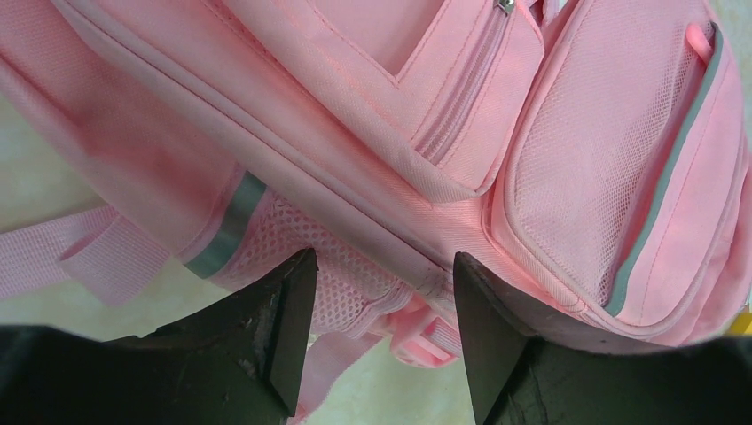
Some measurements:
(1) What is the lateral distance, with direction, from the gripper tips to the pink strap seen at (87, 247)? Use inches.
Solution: 5.1 to the left
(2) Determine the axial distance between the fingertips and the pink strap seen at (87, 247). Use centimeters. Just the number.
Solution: 1.3
